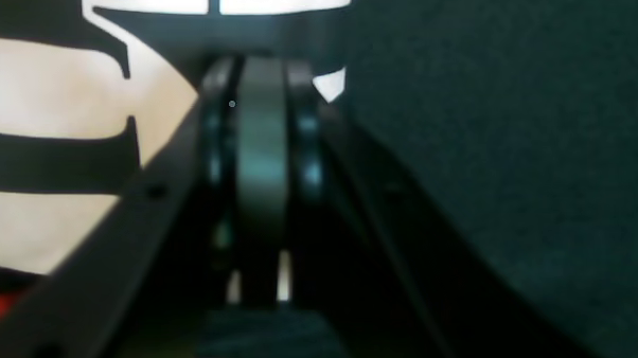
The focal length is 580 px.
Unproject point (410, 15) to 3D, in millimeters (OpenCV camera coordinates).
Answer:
(23, -42, 149)

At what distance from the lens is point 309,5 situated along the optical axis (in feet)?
0.452

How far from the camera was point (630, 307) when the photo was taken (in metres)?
0.181

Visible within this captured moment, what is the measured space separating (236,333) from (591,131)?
0.123m

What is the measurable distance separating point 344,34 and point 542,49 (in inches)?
1.98

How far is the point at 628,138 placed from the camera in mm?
160

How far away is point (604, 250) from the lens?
0.571 ft

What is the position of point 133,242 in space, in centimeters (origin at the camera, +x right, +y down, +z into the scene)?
(-2.3, 0.8, 7.2)

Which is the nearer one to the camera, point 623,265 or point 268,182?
point 268,182

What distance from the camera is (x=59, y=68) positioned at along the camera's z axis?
5.56 inches

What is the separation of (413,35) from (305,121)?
66mm

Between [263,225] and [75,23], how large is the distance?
8.1cm

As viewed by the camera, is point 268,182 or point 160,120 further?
point 160,120

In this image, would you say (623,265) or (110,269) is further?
(623,265)

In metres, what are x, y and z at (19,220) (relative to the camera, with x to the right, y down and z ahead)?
(-0.085, 0.012, 0.160)

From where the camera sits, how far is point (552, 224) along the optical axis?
0.561 ft

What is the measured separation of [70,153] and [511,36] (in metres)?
0.119

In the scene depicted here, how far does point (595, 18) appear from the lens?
0.486ft

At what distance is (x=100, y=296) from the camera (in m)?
0.063

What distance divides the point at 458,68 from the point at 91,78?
0.095 m

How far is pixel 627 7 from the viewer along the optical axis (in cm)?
14.7
